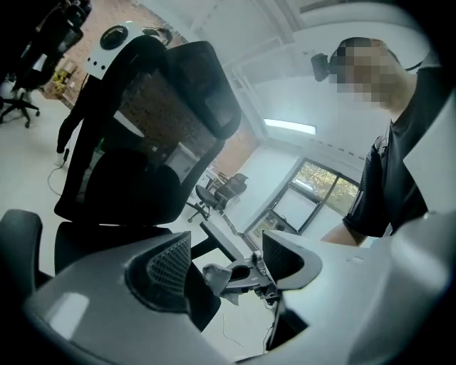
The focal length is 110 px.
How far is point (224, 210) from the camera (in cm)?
295.5
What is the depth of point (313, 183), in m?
2.193
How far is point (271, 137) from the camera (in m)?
3.187
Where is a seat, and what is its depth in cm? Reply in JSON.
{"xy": [217, 200], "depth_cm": 181.3}
